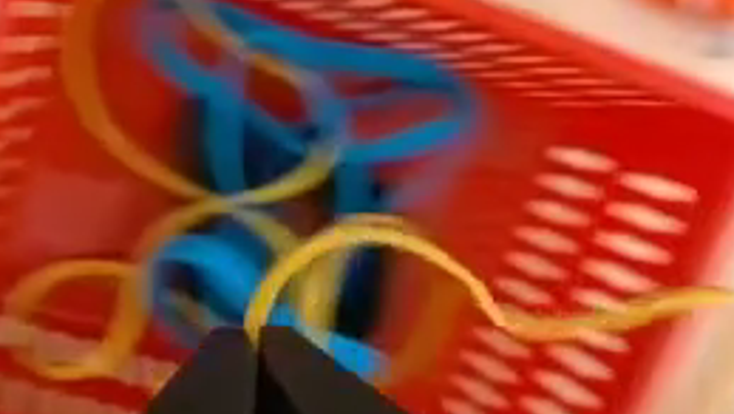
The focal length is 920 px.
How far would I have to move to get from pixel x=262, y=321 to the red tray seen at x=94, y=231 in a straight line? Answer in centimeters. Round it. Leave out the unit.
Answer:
5
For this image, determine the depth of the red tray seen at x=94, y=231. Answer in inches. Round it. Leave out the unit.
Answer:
9
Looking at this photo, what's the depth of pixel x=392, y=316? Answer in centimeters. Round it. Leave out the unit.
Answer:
24
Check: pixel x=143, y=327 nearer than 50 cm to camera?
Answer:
yes
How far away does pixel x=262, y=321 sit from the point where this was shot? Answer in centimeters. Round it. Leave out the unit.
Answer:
21
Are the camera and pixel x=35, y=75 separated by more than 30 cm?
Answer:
no
